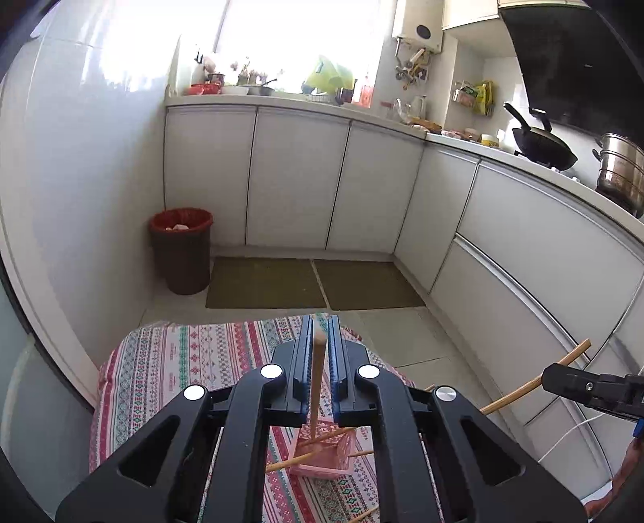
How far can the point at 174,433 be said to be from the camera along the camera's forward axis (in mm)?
48

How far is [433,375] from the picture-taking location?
0.760 m

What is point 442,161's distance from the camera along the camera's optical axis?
3.082 ft

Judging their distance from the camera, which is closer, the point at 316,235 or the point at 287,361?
the point at 287,361

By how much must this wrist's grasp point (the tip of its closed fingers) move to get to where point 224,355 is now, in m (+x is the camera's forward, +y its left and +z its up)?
(0.290, 0.184, -0.141)

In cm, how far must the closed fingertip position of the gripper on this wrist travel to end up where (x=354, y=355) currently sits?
4.5

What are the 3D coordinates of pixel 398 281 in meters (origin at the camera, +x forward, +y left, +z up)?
(1.258, -0.399, -0.097)

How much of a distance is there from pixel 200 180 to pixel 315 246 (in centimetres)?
63.8

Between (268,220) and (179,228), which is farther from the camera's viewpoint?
(268,220)

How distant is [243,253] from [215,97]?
734 mm

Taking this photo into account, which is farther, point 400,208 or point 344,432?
point 400,208

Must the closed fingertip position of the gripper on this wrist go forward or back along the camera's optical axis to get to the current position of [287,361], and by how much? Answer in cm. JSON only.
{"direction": "back", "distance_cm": 4.5}

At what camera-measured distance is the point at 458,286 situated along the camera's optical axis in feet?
2.838

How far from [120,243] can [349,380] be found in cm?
81.1

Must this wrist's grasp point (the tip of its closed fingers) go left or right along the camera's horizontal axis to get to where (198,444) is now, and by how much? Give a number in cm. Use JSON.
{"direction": "left", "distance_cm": 3.3}

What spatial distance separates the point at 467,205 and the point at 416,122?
662 millimetres

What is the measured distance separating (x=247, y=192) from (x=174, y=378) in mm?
834

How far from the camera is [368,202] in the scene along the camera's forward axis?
45.53 inches

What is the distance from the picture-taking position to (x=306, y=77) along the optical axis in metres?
1.099

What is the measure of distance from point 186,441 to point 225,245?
1169 mm

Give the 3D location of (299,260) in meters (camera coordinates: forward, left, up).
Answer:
(1.266, 0.114, 0.013)

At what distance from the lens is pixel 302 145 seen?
94.9 cm

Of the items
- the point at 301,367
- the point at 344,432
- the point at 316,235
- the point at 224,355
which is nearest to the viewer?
the point at 301,367

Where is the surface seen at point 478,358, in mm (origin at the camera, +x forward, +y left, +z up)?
(726, -570, -349)

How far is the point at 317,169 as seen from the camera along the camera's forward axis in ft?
3.345

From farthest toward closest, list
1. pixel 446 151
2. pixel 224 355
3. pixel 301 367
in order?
pixel 446 151
pixel 224 355
pixel 301 367

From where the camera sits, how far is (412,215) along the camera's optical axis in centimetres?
118.2
